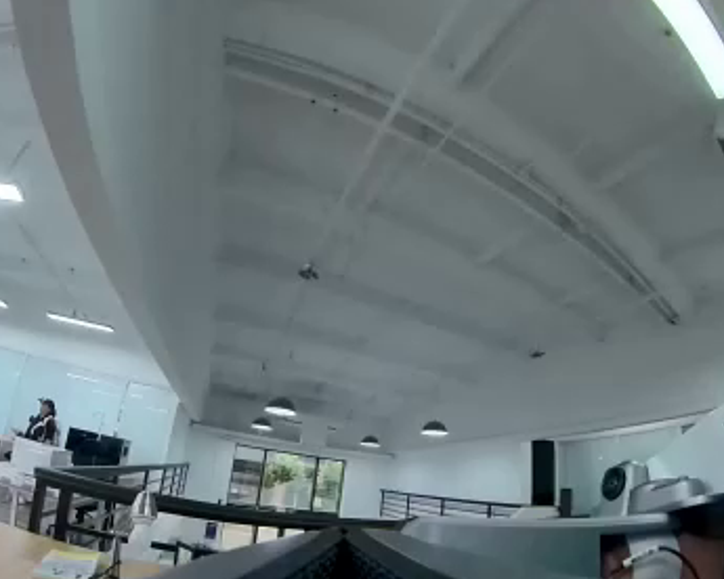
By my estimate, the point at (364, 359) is 5.99 m from the camera.
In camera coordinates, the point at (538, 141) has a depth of 2.13 m.
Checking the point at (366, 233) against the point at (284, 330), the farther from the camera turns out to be the point at (284, 330).
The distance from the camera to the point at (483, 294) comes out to 4.07 m.
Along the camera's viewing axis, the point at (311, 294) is 4.39 m out.
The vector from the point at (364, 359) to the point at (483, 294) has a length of 2.78 m.
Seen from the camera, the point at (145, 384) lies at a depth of 4.75 m.
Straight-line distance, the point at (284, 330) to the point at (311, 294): 1.32 m.
